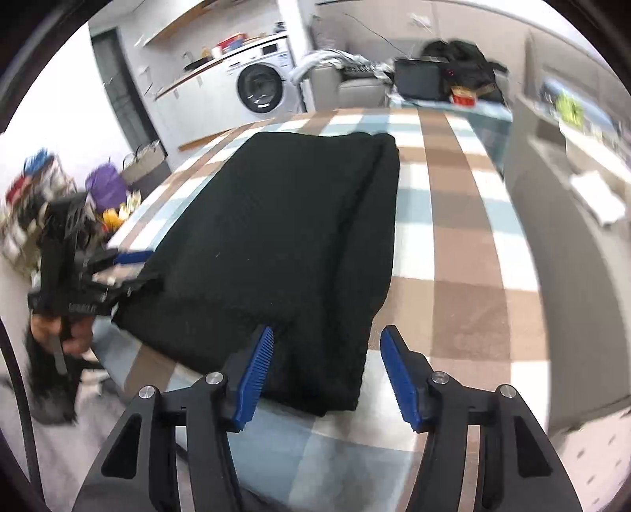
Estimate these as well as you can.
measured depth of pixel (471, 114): 30.8 in
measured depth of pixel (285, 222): 9.2 in
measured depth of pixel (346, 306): 6.9 in
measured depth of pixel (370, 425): 5.1 in
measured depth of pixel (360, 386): 5.6 in
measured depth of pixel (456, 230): 8.4 in
